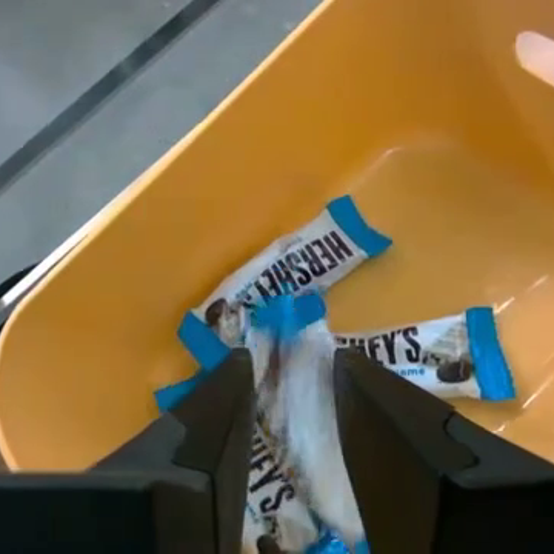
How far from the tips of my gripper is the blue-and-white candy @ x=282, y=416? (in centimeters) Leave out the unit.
7.2
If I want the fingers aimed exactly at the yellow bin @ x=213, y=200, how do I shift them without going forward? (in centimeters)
left: 2.3, up: 2.1
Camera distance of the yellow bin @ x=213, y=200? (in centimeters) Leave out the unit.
17.9
